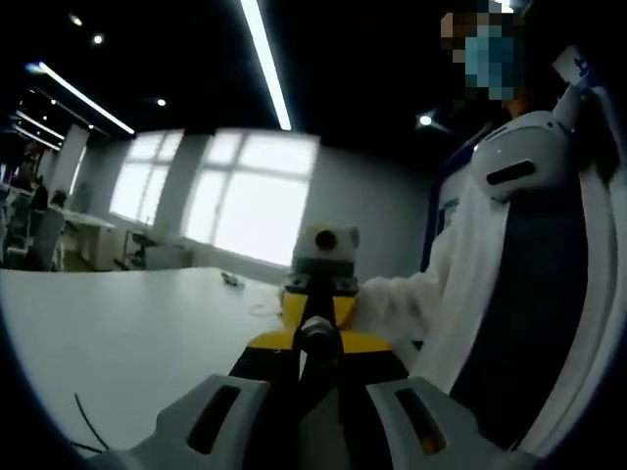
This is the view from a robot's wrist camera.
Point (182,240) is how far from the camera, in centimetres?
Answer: 249.0cm.
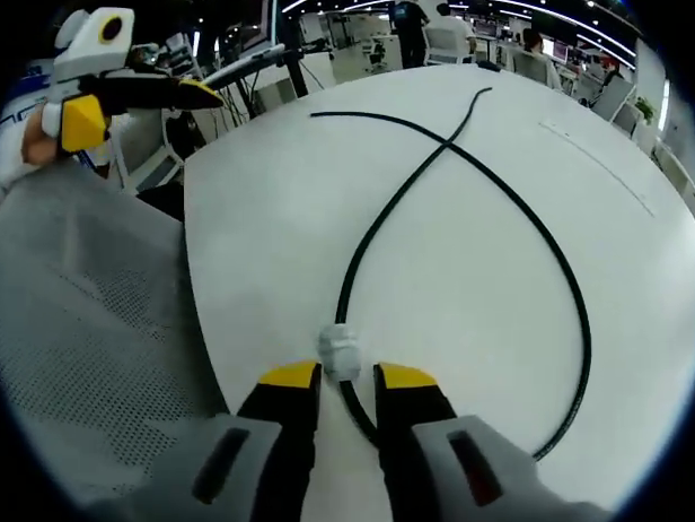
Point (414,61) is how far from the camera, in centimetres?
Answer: 243.6cm.
